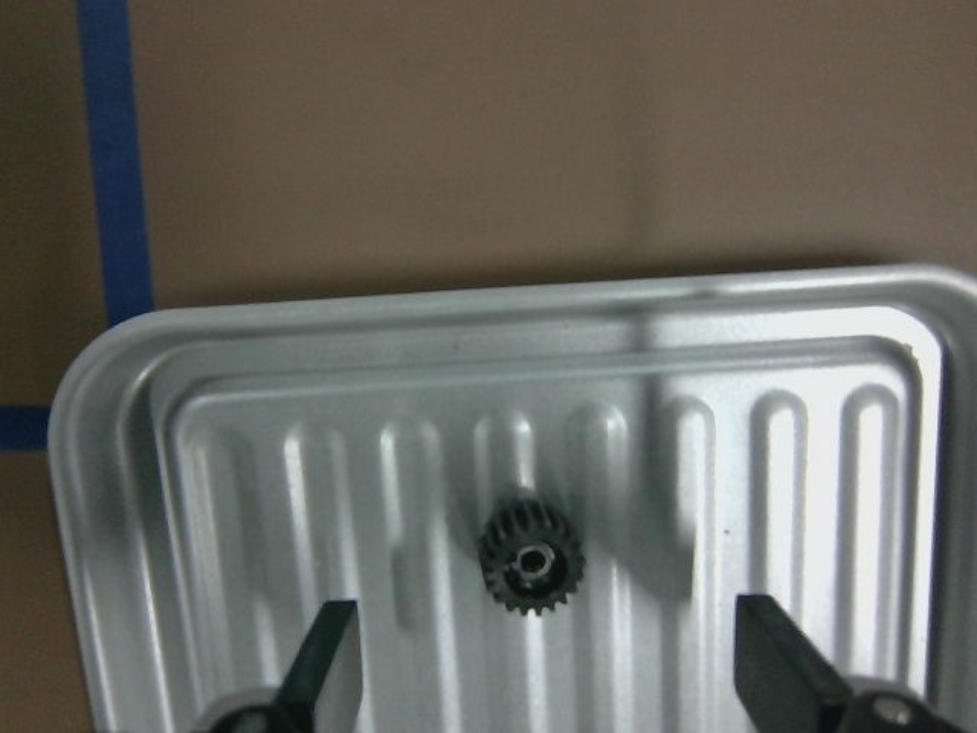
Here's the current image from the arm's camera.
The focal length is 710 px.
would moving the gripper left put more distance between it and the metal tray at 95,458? no
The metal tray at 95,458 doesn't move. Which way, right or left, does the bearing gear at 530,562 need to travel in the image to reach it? left
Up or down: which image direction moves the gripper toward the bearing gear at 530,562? up
